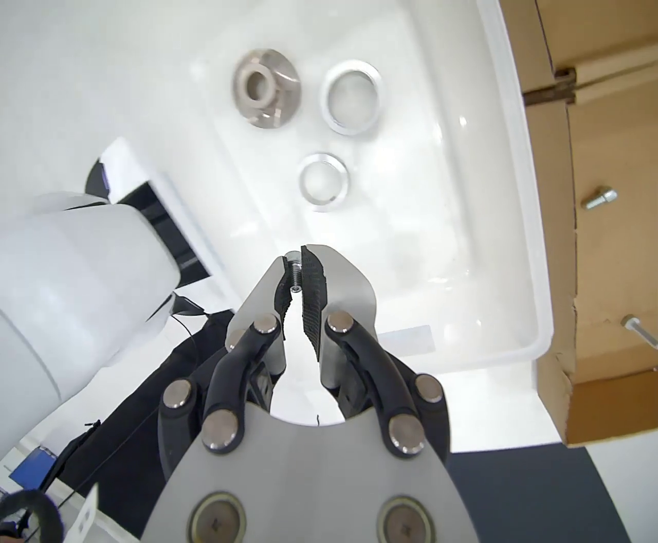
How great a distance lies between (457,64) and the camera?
165 millimetres

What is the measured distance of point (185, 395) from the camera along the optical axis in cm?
6.8

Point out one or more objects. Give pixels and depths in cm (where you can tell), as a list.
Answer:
- small silver bolt [295,270]: 12.8 cm
- large ring [350,97]
- clear plastic tray [514,155]
- metal flange [266,87]: 18.2 cm
- smaller ring [324,182]

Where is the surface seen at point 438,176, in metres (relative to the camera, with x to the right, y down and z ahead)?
(0.099, -0.070, 0.200)

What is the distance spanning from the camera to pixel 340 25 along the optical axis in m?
0.17

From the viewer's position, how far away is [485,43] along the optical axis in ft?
0.50

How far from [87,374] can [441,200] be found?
0.41 meters

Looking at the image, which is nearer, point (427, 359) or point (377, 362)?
point (377, 362)

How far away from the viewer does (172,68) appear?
20.7 centimetres

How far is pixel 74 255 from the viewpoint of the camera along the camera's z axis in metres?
0.25

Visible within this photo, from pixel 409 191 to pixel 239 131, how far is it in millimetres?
159

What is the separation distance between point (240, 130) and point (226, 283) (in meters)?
0.17

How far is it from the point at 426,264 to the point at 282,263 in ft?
0.55

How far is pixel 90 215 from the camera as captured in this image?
0.930 ft

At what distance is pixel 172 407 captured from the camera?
65 millimetres

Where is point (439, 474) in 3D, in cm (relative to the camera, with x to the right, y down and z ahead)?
(2.6, 4.6, 5.0)

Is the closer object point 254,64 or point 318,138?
point 254,64

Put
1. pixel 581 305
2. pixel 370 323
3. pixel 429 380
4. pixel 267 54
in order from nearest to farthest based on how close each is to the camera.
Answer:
pixel 429 380 < pixel 370 323 < pixel 581 305 < pixel 267 54
